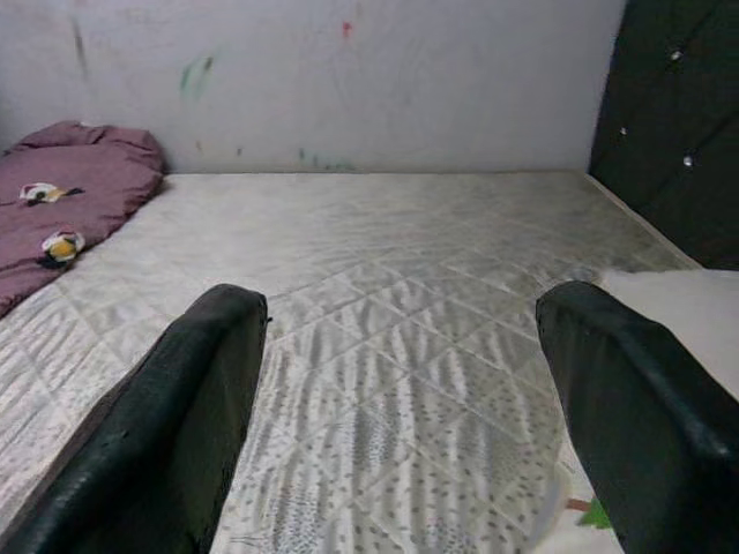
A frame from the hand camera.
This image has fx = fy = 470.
Q: How much more remote from the camera is the point at [209, 209] than the point at [422, 442]?
A: ~60.5 cm
Q: How much more remote from the camera is the point at [282, 241] than the point at [709, 347]?
A: ~54.1 cm
Q: How much more remote from the camera is the point at [109, 24] than the point at [404, 530]?
A: ~76.1 cm
Q: camera to the point at [104, 306] distance pls
A: ~80.7 cm
Q: How much is the distance from the point at [104, 306] to the point at [404, 530]?
A: ~63.0 cm
